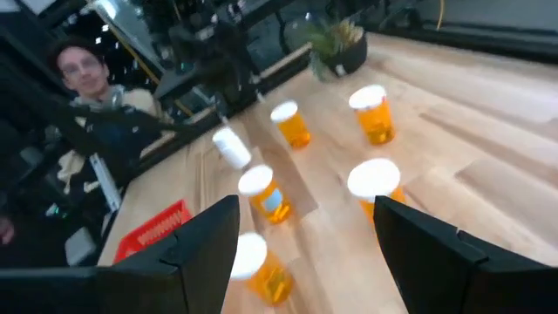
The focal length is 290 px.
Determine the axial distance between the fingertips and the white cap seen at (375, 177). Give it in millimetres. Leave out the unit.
131
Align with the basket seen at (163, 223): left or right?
left
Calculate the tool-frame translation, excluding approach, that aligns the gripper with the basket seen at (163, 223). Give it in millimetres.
186 left, 179 down
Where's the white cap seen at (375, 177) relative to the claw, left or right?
right
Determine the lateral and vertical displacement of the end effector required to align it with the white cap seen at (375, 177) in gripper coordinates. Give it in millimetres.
69 right, 48 down
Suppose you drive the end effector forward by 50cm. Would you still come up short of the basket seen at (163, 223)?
No.
